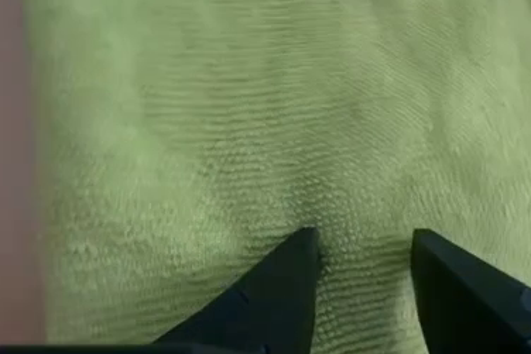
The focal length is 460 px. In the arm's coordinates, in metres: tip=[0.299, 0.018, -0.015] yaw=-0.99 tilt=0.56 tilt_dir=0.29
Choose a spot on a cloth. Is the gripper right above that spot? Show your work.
Cloth: at (331, 72)
Where the gripper would land: (364, 248)
Offset right in the image ≈ -0.008 m
Offset up in the image ≈ 0.043 m
Image right, in the arm's axes = (cos(yaw), sin(yaw)) = (cos(-0.99), sin(-0.99)) = (0.549, -0.836)
Image up, in the arm's axes = (-sin(yaw), cos(yaw)) = (0.836, 0.549)
Move = offset right * image right + offset up * image up = -0.008 * (0.549, -0.836) + 0.043 * (0.836, 0.549) = (0.032, 0.030) m
Goal = tip + move = (0.299, 0.018) + (0.032, 0.030) = (0.331, 0.048) m
Length of the move = sqrt(0.032^2 + 0.030^2) = 0.044 m
Lined up (within 0.02 m)? 0.044 >= 0.02, so no
